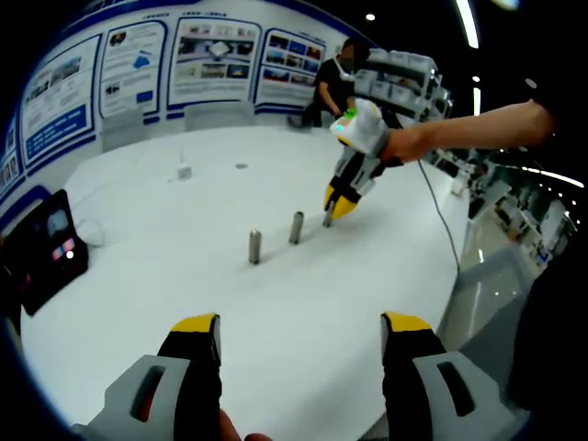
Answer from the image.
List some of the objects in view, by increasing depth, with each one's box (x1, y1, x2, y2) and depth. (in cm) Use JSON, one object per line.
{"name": "white chair", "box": [184, 102, 255, 131], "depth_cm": 82.9}
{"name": "small white box", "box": [390, 85, 413, 105], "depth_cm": 180.7}
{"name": "blue white poster", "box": [255, 29, 325, 107], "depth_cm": 181.5}
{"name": "small white box", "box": [371, 81, 390, 101], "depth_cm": 198.3}
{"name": "small white box", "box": [355, 78, 372, 96], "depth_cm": 214.0}

